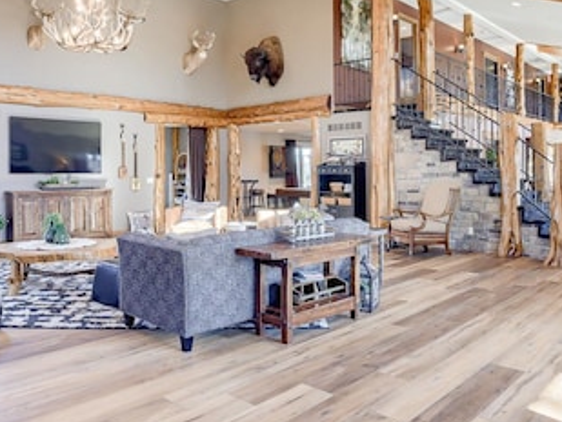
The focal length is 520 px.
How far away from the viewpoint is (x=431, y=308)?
4823 millimetres

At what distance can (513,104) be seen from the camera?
45.7 ft

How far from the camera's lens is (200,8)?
11147 mm

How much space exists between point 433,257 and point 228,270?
4.50 metres

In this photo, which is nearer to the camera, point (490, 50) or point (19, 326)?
point (19, 326)

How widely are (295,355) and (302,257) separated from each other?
0.70 meters

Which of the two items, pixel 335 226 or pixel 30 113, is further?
pixel 30 113

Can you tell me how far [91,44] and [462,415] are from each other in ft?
18.9

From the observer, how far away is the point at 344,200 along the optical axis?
964cm

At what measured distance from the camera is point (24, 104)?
27.7 ft

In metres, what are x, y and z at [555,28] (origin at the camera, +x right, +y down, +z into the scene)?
(5.00, -3.38, 9.63)

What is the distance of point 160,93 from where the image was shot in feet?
34.6

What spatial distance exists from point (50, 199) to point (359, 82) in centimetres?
613

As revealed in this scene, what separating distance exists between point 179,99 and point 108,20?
13.5 feet

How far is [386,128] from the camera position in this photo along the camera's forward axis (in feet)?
27.6

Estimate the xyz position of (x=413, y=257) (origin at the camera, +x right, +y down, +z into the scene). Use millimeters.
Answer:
(1861, 635, 7526)

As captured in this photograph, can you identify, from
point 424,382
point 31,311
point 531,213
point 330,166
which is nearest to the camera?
point 424,382

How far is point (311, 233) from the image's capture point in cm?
427

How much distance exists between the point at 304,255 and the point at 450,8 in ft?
31.3

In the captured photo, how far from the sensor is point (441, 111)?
9937mm

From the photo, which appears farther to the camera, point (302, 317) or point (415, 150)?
point (415, 150)

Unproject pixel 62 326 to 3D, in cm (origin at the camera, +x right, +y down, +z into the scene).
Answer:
(-179, 93, 414)

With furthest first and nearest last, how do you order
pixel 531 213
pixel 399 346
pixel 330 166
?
pixel 330 166 → pixel 531 213 → pixel 399 346
